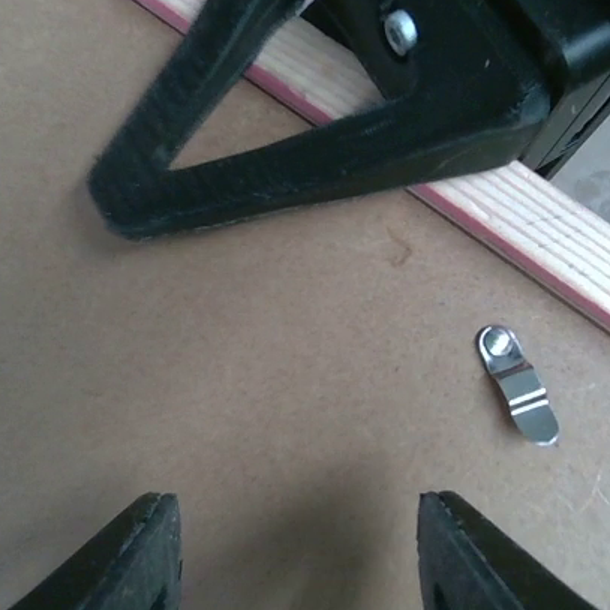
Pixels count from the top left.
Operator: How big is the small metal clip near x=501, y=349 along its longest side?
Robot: It's about 24 millimeters long.
